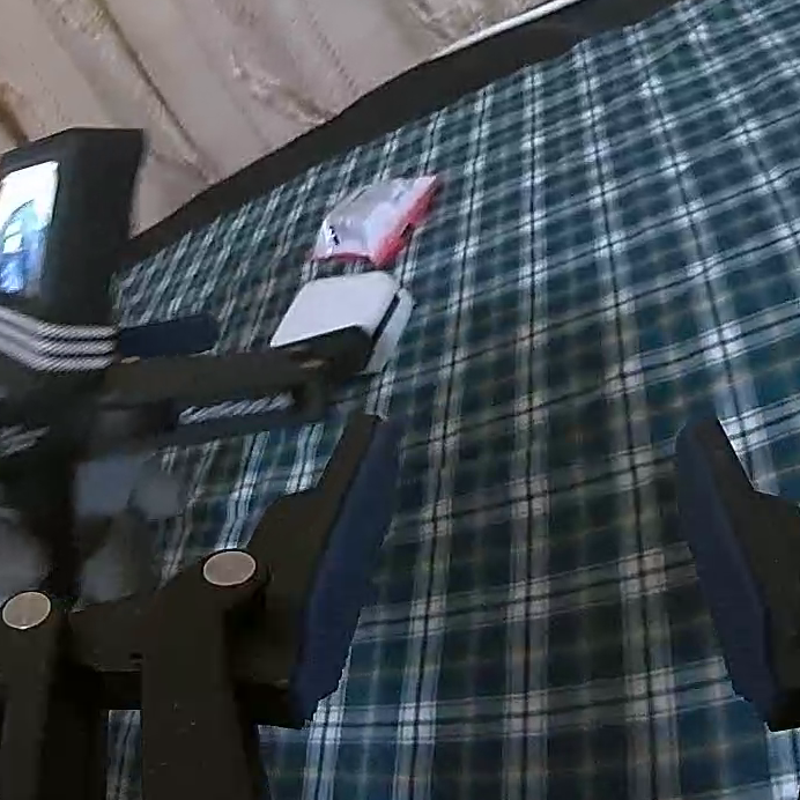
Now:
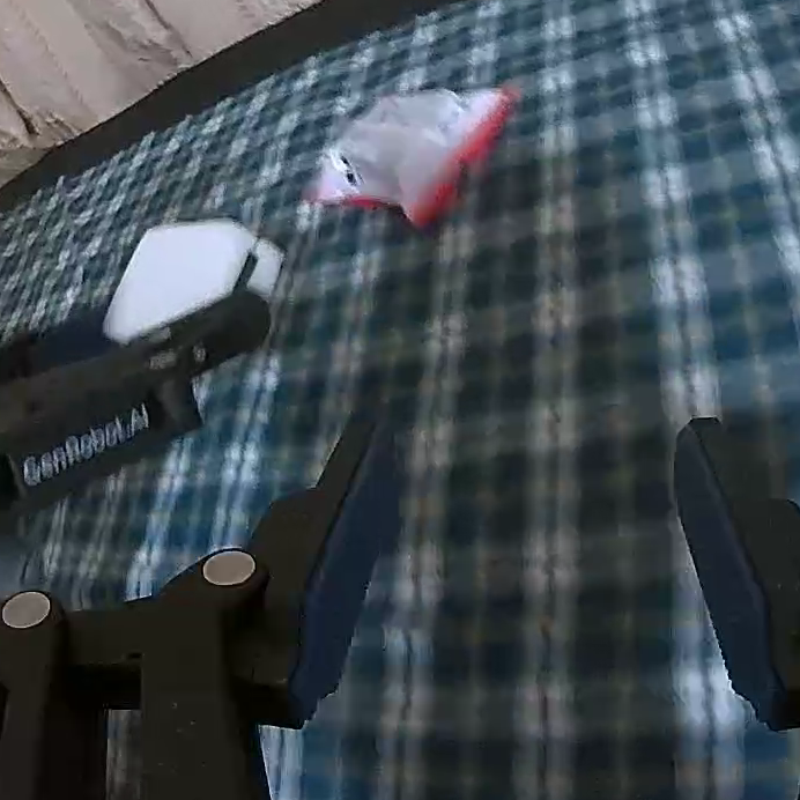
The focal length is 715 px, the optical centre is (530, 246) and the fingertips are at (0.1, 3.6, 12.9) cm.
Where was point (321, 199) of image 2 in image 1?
[317, 257]
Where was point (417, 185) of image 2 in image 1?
[377, 241]
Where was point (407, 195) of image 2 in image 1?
[371, 249]
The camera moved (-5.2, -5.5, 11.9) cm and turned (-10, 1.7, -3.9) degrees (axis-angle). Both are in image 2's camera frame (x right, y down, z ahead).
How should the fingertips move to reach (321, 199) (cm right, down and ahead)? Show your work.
Match in image 1: (317, 257)
Lens distortion: small
Without the rotation = (317, 257) rotated by (10, -1.7, 3.9) degrees = (294, 115)
Disparity in y = 115 − 199 = -84 px
Pixels from centre = 115 − 246 = -131 px
Depth = (focal length × move down − pixels from centre × move ahead) ÷ disparity = (715 × (-5.5) − (-131) × 11.9) ÷ (-84) = (-3932.5 − (-1558.9)) ÷ (-84) = -2373.6 ÷ (-84) = 28.3 cm
Right of the camera ≈ -8.5 cm
Down from the camera ≈ -1.9 cm
From the fingertips = (right, down, depth) − fingertips = (-8.5, -1.9, 28.3) − (0.1, 3.6, 12.9) = (-8.6, -5.5, 15.4) cm
Is that point where the fingertips would close? no
